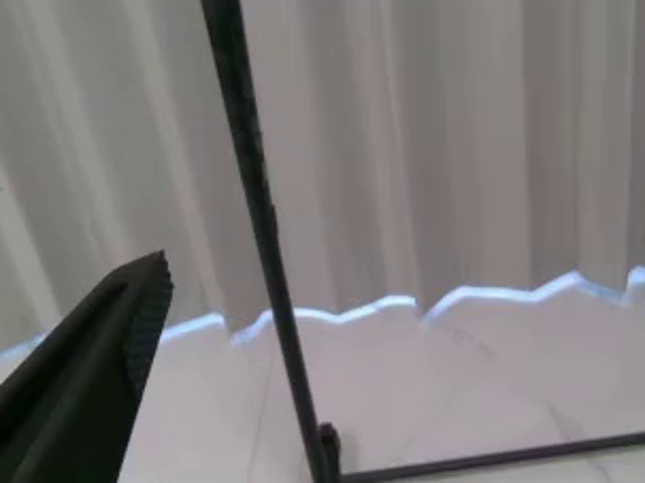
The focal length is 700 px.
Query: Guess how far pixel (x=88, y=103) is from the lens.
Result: Roughly 1.33 metres
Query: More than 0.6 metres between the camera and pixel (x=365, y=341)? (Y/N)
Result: Y
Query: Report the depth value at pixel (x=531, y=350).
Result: Roughly 1.30 metres
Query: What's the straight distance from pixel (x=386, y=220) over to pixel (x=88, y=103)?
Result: Roughly 0.61 metres
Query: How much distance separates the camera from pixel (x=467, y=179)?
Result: Roughly 1.40 metres
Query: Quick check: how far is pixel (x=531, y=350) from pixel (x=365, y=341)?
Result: Roughly 0.33 metres
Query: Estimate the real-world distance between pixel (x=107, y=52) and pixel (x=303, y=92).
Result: Roughly 0.35 metres
